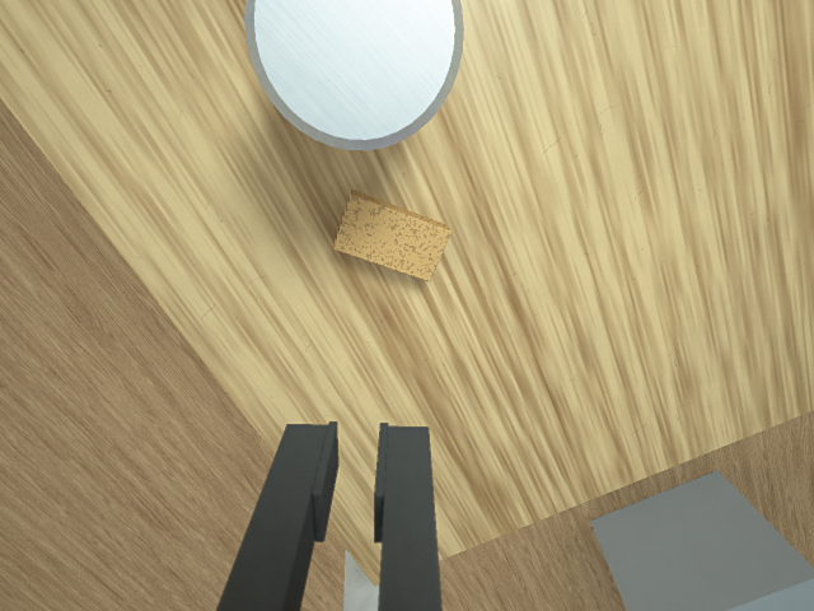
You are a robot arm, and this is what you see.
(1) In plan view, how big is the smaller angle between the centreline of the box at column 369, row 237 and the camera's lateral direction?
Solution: Around 21°
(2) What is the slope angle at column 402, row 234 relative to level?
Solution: Around 0°
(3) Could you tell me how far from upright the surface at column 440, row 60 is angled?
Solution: Around 90°
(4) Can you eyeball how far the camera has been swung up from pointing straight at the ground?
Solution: Around 24°
